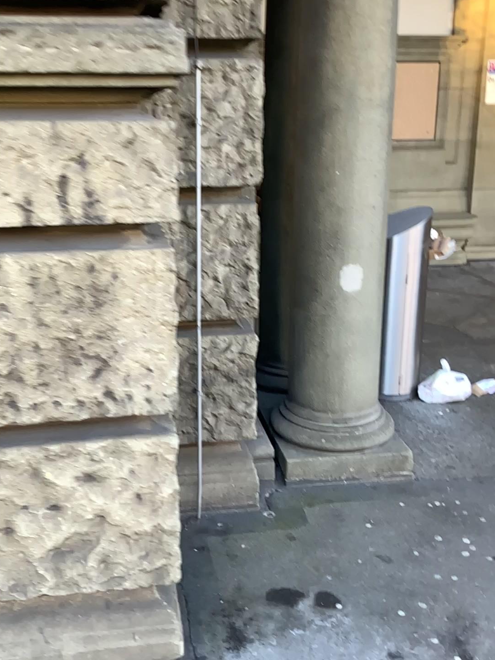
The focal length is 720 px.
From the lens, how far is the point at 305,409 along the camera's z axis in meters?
3.35

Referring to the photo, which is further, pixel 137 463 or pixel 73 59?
pixel 137 463

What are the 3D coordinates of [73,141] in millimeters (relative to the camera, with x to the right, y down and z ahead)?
(-409, -440, 1661)

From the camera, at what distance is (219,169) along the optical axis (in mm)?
2589

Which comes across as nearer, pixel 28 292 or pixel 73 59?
pixel 73 59

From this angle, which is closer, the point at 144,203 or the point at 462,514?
the point at 144,203

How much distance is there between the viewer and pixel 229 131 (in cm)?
257

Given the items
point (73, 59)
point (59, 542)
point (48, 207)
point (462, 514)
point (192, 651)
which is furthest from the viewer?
point (462, 514)

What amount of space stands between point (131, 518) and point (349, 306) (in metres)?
1.49

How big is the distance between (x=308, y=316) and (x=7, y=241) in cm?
169

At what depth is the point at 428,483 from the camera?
10.5ft

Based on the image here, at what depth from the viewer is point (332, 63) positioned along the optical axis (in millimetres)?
2820

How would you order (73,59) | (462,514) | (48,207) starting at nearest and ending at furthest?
(73,59), (48,207), (462,514)

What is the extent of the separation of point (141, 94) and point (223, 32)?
0.87 metres

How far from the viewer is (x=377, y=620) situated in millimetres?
2367

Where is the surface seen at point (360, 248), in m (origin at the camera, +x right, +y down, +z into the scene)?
(0.47, -0.34, 3.04)

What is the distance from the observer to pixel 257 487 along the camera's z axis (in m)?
3.09

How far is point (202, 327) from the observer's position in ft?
9.00

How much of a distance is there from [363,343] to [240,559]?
107 cm

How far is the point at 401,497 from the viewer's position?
3.09 metres

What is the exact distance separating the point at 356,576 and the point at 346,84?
6.06 ft

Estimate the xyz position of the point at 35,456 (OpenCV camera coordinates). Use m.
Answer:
(-0.55, 0.33, 1.88)

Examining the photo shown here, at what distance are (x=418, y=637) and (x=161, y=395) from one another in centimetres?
115
